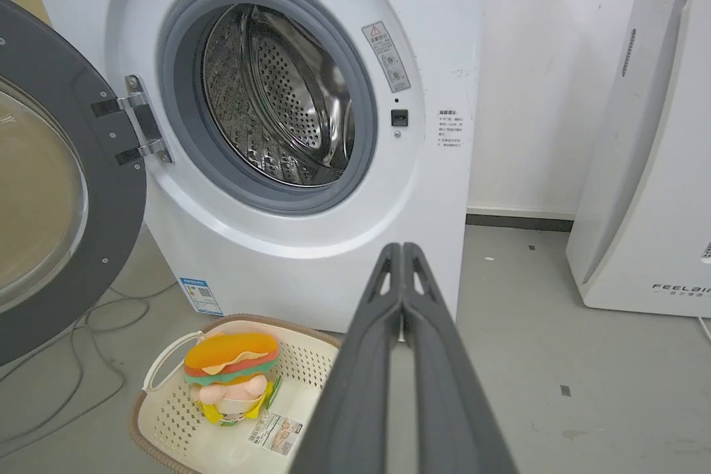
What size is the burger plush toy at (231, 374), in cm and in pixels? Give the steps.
Real size ≈ 15.6 cm
Endpoints: (231, 334), (231, 424)
Apparent size = 424 − 334 = 90 px
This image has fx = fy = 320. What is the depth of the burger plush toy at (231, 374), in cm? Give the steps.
Depth = focal length × real size / apparent size = 320 × 15.6 / 90 = 55.5 cm
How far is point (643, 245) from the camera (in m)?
0.612
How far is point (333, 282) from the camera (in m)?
0.607
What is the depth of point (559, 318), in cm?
73.6
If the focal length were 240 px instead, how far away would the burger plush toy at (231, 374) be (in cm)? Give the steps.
Depth = focal length × real size / apparent size = 240 × 15.6 / 90 = 41.6 cm
